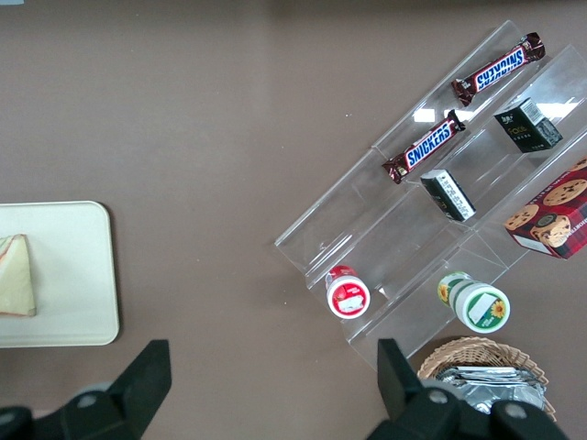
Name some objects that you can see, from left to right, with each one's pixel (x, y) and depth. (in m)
1. white bottle: [348, 297], 0.426 m
2. clear plastic organizer: [397, 241], 0.617 m
3. snickers chocolate bar: [403, 164], 0.528 m
4. snickers chocolate bar: [442, 187], 0.452 m
5. wicker basket: [464, 351], 0.624 m
6. white bottle: [482, 307], 0.380 m

